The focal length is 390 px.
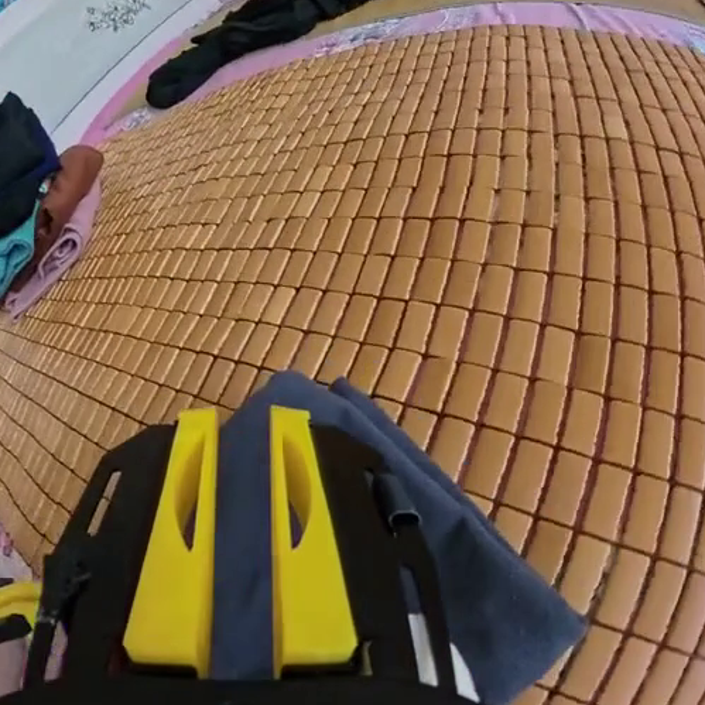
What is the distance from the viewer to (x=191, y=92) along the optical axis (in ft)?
2.542

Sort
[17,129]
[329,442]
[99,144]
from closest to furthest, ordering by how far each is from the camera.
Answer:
[329,442], [17,129], [99,144]

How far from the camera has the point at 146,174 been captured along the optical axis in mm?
624

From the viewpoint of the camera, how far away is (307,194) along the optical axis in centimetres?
40.9

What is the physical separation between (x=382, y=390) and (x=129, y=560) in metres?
0.226

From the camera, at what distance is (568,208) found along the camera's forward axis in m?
0.298

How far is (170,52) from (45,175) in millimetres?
952

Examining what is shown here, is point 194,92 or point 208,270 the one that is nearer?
point 208,270

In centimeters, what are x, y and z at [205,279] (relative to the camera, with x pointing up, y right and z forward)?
(8.1, -15.2, 39.8)

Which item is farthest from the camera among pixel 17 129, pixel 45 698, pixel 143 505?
pixel 17 129

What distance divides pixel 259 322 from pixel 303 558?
0.293 metres

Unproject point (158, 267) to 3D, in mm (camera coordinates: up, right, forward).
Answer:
(110, -229, 438)

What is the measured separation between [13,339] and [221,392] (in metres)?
0.550

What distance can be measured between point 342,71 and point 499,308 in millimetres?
495

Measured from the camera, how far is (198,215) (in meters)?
0.464

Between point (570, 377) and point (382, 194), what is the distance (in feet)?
0.768

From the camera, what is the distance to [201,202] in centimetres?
47.9

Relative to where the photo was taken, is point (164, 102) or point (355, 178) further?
point (164, 102)

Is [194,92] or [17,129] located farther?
[194,92]

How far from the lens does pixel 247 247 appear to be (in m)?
0.399

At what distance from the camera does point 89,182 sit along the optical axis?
613 millimetres

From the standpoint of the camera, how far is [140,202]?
56.1 centimetres

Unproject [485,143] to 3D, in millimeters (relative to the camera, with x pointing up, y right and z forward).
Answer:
(201, 138, 361)
